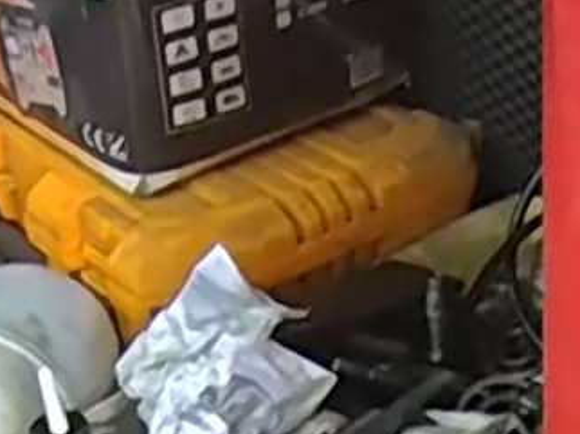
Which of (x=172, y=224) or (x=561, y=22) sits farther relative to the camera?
(x=172, y=224)

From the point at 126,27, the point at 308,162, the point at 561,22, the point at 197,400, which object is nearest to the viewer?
the point at 561,22

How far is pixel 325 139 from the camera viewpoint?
0.964 metres

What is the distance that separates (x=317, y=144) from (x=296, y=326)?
0.726ft

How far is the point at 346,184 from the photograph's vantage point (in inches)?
35.65

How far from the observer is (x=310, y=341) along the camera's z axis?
2.577ft

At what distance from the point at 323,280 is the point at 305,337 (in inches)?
5.24

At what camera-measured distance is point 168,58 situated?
85.9cm

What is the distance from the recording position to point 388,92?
1.012m

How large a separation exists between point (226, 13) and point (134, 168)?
13.1 cm

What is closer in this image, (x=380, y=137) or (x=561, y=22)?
(x=561, y=22)

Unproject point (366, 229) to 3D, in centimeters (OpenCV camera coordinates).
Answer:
(5.5, 0.9, 90.6)

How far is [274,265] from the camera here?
87.6cm

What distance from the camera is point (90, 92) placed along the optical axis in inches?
35.99

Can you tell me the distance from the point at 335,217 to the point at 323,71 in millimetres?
128

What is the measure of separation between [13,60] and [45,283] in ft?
0.674

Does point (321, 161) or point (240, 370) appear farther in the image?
point (321, 161)

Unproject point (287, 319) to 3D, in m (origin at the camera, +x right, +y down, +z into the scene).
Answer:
(-0.002, 0.062, 0.765)

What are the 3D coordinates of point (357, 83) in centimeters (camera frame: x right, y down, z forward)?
(5.3, -10.4, 97.6)

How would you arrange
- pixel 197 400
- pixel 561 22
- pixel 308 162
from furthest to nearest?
pixel 308 162
pixel 197 400
pixel 561 22

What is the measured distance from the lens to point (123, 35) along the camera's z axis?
2.766ft

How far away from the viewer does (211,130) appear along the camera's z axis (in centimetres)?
90.7

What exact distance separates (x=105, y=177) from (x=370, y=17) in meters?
0.238
